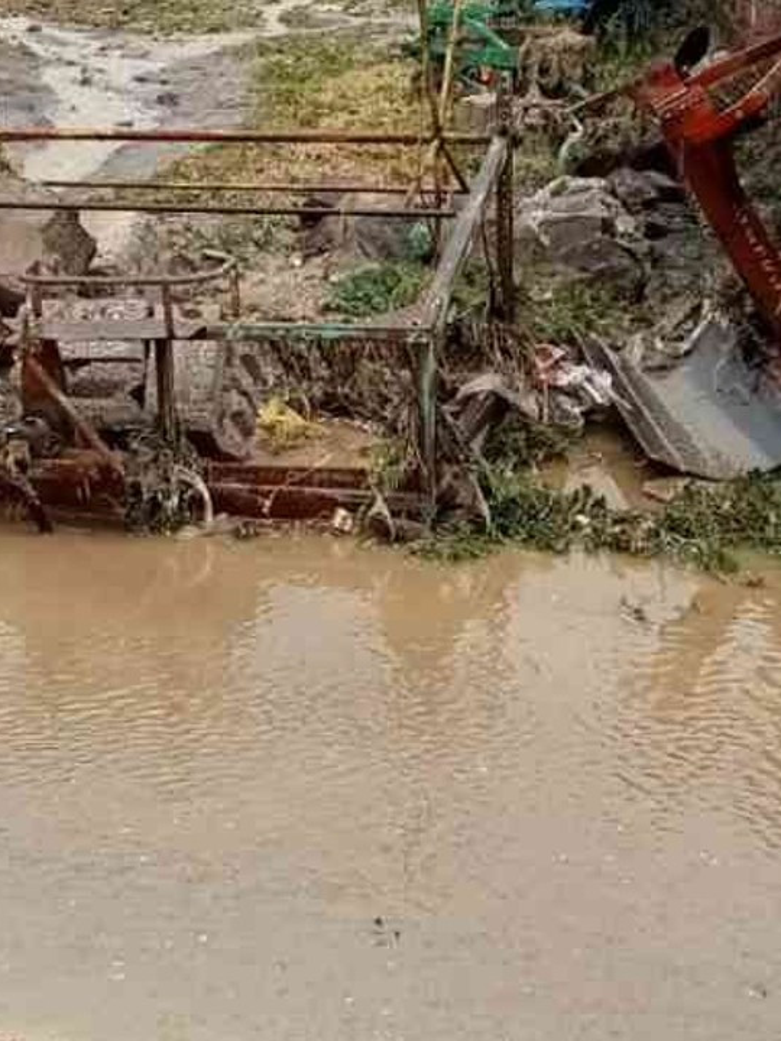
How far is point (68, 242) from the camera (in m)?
10.23
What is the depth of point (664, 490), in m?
8.58
